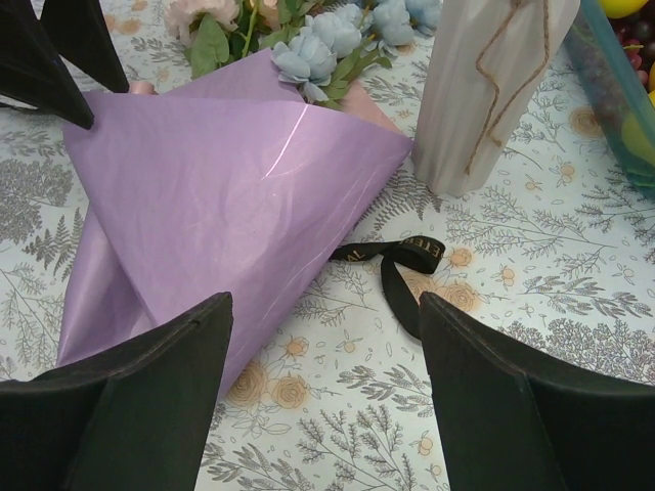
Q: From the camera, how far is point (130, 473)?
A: 76 mm
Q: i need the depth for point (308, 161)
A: 294 mm
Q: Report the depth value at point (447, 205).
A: 397 mm
